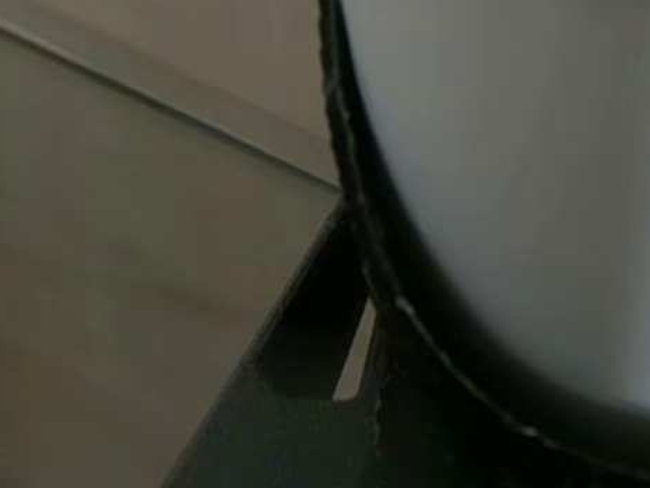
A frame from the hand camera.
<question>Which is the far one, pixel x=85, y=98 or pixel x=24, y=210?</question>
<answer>pixel x=24, y=210</answer>
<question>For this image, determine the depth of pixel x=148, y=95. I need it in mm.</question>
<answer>795</answer>
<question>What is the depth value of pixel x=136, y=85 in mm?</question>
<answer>797</answer>
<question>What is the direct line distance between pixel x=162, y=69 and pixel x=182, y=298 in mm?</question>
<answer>255</answer>
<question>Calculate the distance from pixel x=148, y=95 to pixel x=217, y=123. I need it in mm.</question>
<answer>63</answer>
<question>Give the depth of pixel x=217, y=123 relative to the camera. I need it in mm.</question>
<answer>781</answer>
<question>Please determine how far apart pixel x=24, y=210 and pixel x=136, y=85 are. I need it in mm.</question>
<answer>260</answer>
